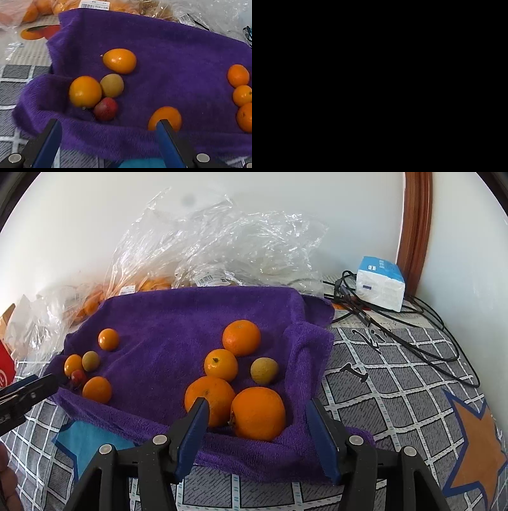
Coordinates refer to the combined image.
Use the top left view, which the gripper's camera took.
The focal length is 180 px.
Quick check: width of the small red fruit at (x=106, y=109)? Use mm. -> I'd estimate 26 millimeters.
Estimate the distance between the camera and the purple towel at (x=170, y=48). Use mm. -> 285 millimeters, roughly.
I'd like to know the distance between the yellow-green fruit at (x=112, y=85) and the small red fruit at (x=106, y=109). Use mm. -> My estimate is 29 millimeters.
